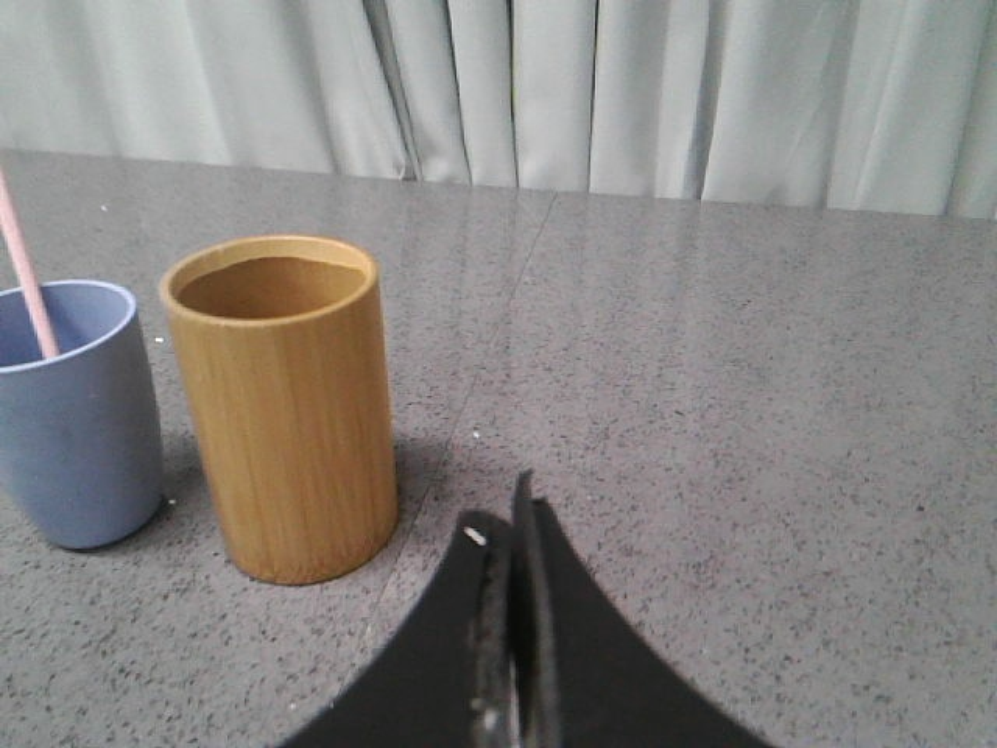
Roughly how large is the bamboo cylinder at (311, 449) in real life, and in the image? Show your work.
Actual size ≈ 14.9 cm
Endpoints: (258, 237), (342, 573)
Size in pixels = √((342 − 258)² + (573 − 237)²) = 346 px
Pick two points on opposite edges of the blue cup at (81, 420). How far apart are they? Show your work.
Actual size ≈ 11.9 cm
Endpoints: (81, 281), (81, 547)
Size in pixels = 547 − 281 = 266 px
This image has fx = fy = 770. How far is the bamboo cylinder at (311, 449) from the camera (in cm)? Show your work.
Distance = focal length × actual size / size in pixels = 770 × 14.9 / 346 = 33.2 cm
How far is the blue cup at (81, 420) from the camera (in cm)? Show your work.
Distance = focal length × actual size / size in pixels = 770 × 11.9 / 266 = 34.4 cm
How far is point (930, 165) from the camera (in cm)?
68.4
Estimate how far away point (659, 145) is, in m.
0.737
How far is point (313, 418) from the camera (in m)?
0.299
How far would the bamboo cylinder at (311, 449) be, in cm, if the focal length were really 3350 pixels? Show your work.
Distance = focal length × actual size / size in pixels = 3350 × 14.9 / 346 = 144.3 cm
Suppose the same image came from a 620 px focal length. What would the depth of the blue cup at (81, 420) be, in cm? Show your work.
Distance = focal length × actual size / size in pixels = 620 × 11.9 / 266 = 27.7 cm
